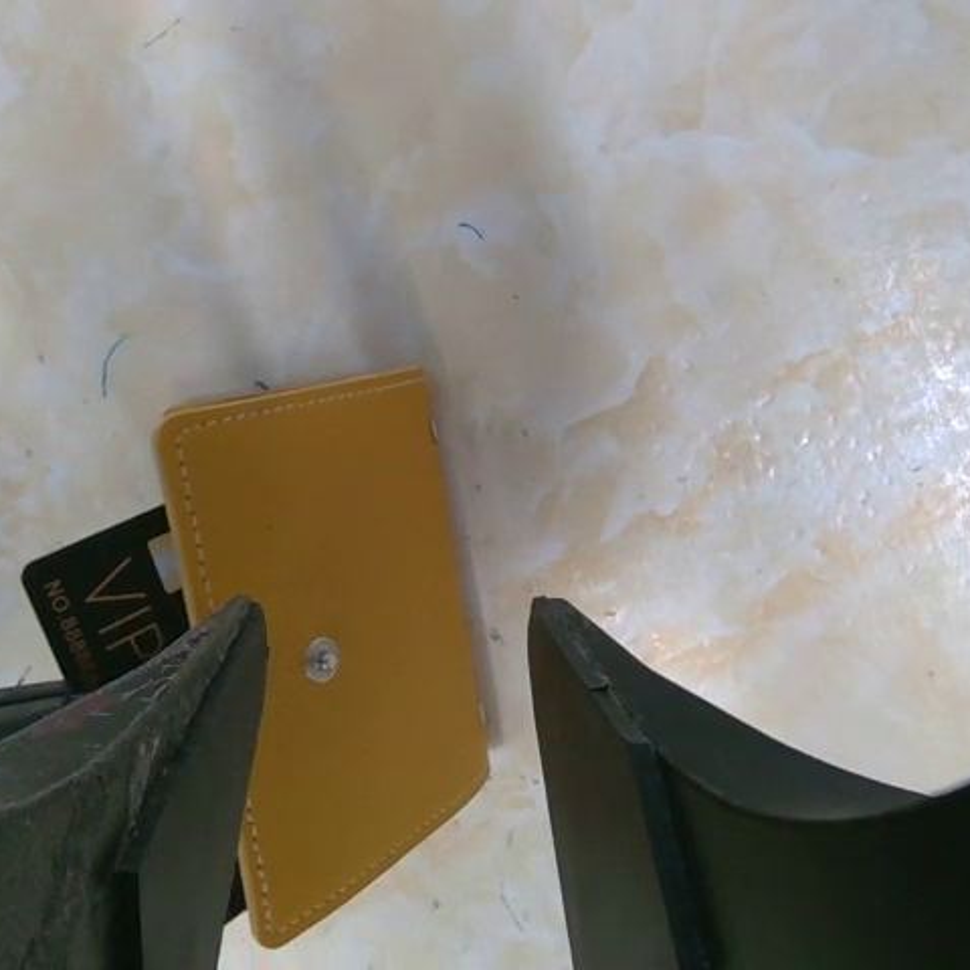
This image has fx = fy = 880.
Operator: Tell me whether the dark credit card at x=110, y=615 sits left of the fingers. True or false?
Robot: True
